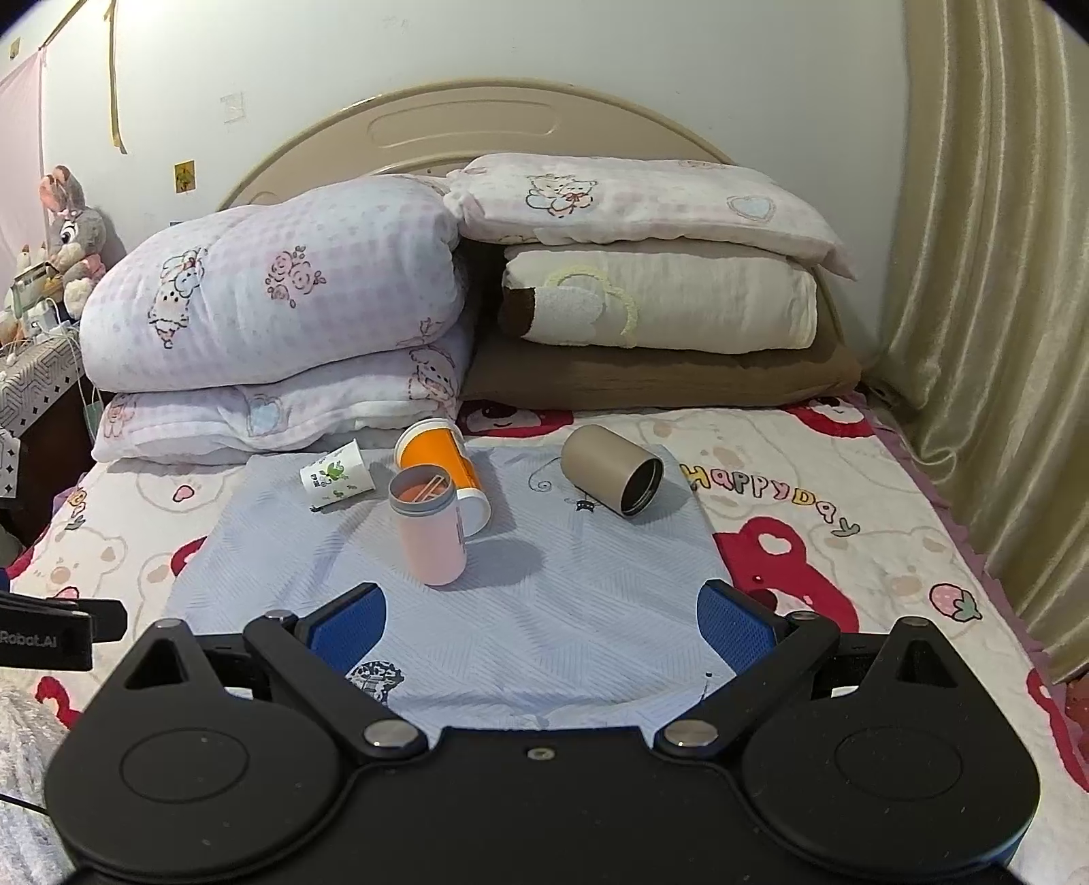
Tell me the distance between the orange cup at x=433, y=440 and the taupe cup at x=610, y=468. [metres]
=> 0.211 m
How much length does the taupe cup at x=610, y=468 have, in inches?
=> 4.8 in
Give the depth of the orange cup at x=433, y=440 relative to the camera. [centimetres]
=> 59.3 cm
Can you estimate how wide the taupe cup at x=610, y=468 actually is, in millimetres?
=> 77 mm
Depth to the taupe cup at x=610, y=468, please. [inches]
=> 22.1 in
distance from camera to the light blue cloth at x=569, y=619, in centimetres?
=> 47.4 cm
